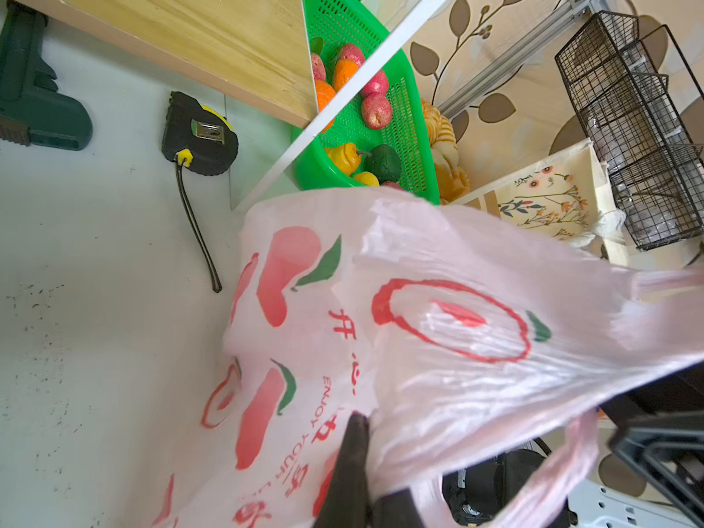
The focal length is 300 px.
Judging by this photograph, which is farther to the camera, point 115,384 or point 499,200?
point 499,200

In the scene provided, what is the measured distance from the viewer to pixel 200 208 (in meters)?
0.330

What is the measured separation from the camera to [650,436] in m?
0.114

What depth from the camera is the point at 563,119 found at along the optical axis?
0.630 metres

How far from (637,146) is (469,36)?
40.0 centimetres

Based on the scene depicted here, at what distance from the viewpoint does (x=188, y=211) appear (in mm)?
314

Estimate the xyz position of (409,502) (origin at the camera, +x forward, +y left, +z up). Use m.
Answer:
(0.061, -0.012, -0.047)

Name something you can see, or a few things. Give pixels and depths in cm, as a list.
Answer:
- tape measure [199,137]: 31.8 cm

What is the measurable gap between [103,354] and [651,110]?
0.844 m

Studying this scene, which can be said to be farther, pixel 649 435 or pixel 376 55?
pixel 376 55

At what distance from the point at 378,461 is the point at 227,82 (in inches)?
8.72

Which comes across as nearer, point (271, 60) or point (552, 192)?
point (271, 60)

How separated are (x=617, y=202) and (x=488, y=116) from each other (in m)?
0.408

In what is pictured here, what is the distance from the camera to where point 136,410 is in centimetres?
24.8

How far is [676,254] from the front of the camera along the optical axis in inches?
19.44

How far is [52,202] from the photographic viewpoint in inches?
10.04

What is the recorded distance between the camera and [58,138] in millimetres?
258

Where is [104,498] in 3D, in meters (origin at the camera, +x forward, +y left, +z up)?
(0.223, 0.177, -0.157)
